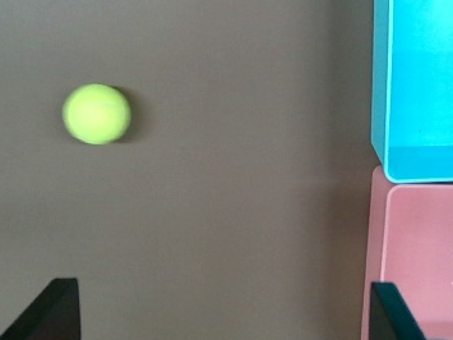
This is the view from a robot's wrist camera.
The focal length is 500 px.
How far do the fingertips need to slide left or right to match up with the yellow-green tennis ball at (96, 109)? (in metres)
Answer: Estimate: 0.163 metres left.
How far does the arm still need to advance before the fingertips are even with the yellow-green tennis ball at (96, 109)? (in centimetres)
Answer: The yellow-green tennis ball at (96, 109) is 37.1 centimetres ahead.
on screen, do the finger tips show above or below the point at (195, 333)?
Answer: In the picture, the finger tips are above the point at (195, 333).
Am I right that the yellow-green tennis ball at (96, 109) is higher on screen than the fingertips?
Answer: Yes.
